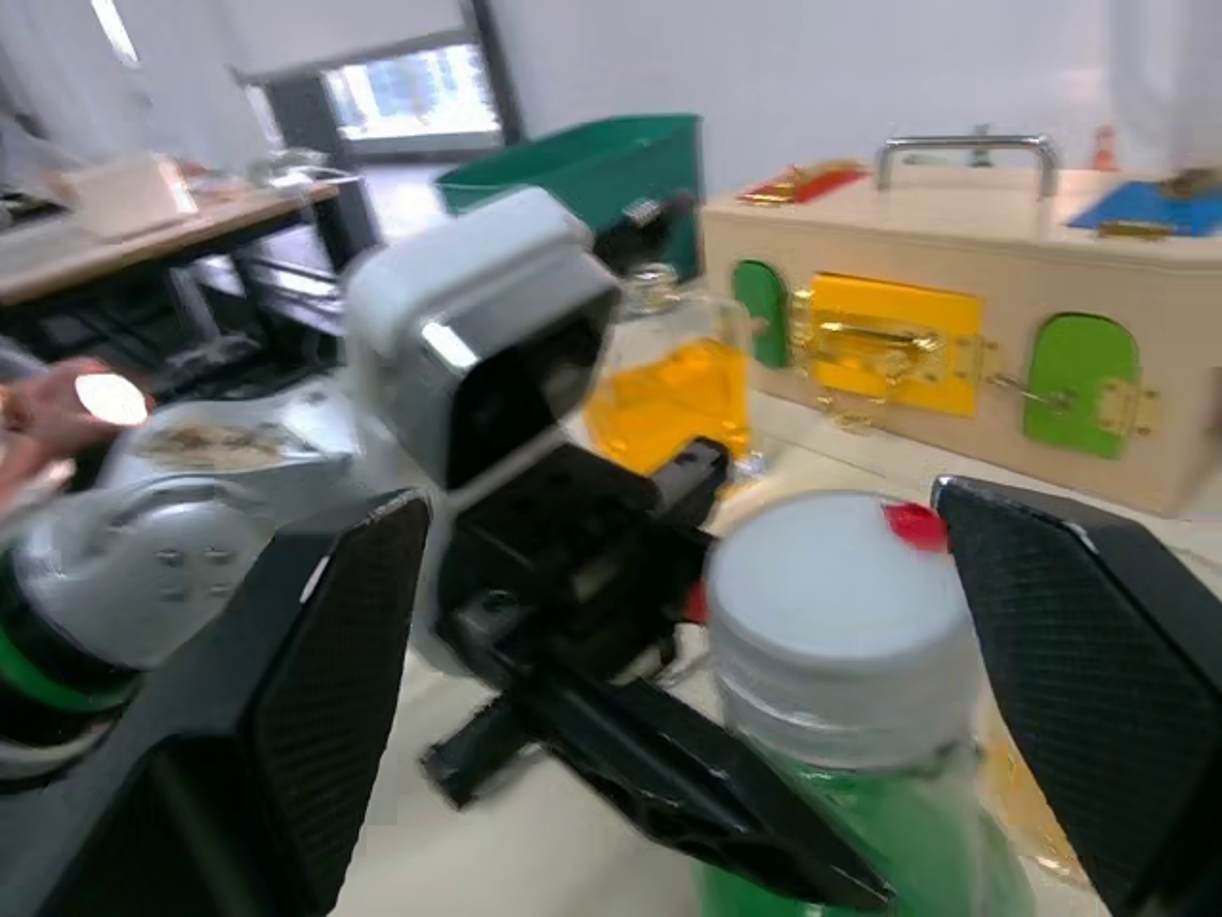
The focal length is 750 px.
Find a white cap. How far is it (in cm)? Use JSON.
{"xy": [846, 658], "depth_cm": 9.9}
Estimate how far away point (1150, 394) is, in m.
0.34
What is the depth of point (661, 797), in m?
0.11
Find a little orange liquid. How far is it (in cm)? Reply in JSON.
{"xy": [652, 409], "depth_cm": 39.8}
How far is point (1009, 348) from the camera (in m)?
0.38
